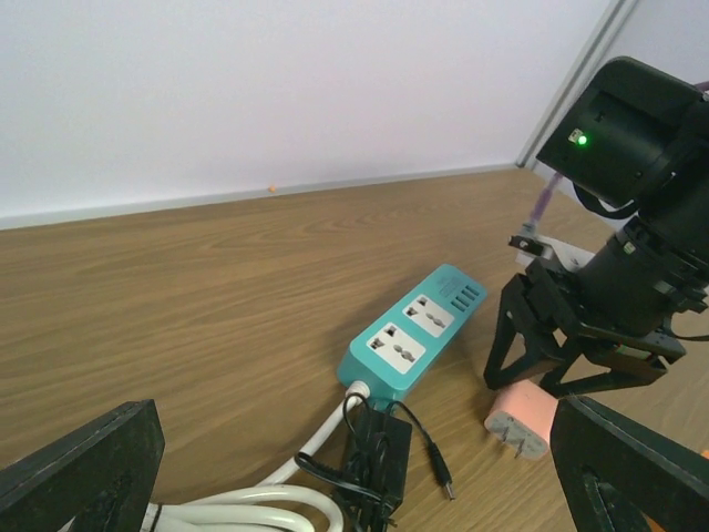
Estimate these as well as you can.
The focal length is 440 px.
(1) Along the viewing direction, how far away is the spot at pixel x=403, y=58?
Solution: 47.5 centimetres.
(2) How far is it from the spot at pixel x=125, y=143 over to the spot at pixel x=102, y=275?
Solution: 11.8 centimetres.
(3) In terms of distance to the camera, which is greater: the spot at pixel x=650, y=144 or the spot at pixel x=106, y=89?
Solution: The spot at pixel x=106, y=89.
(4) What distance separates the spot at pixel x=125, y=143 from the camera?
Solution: 35.8 centimetres.
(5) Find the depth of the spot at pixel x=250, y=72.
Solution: 38.3 centimetres.
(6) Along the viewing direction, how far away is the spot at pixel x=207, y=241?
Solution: 37.3 centimetres.
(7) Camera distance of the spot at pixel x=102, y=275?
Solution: 31.2 centimetres.
